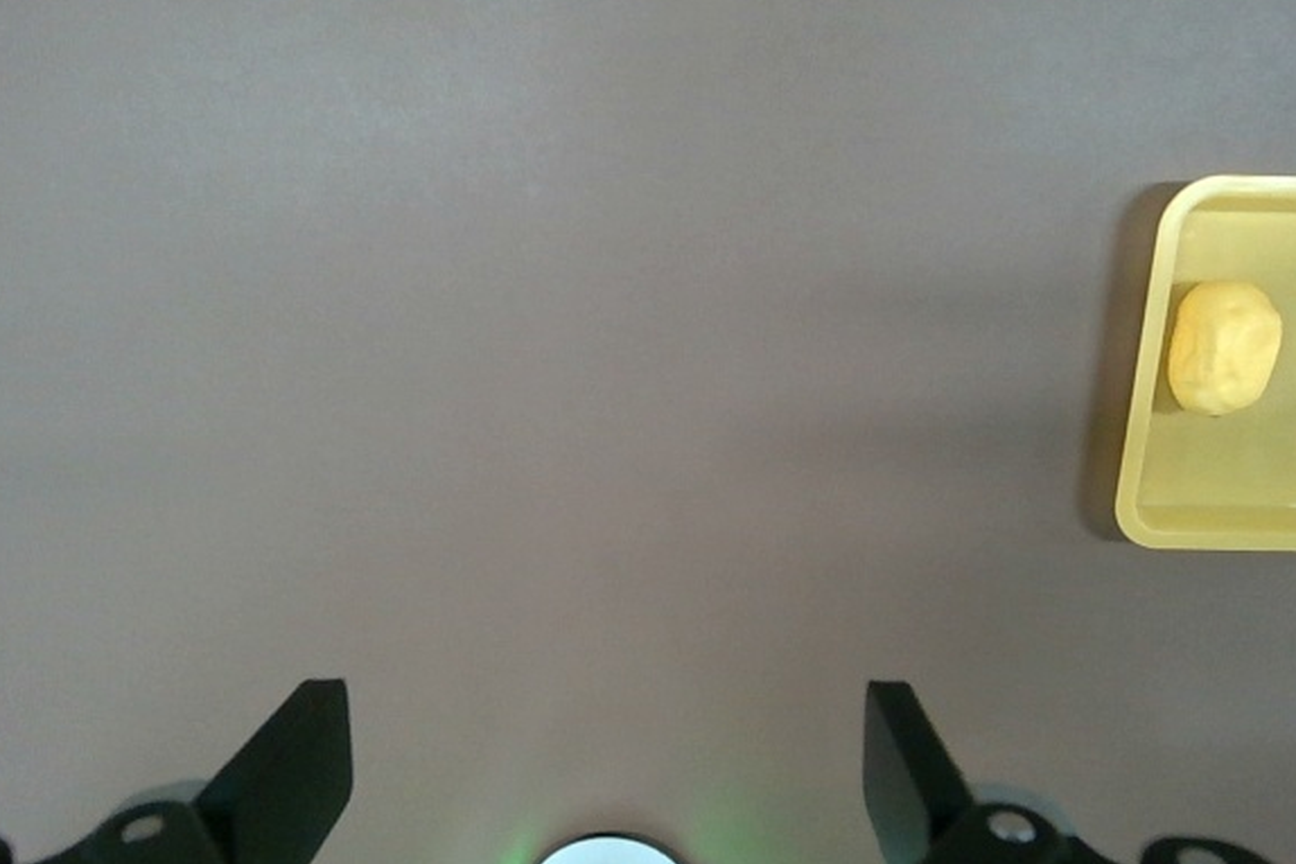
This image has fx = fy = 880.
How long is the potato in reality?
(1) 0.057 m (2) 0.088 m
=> 2
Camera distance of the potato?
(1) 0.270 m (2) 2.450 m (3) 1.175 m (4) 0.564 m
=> 4
